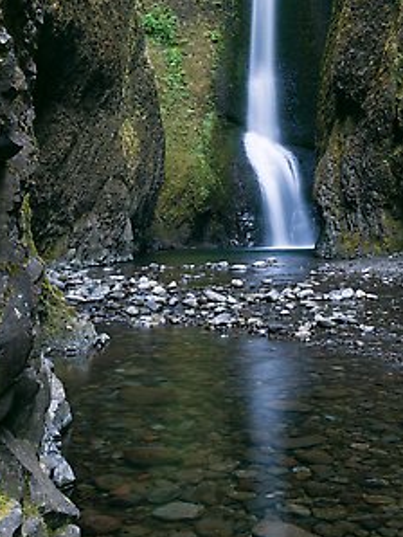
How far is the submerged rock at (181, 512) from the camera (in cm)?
343.4
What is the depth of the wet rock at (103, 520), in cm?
332.8
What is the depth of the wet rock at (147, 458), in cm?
420.3
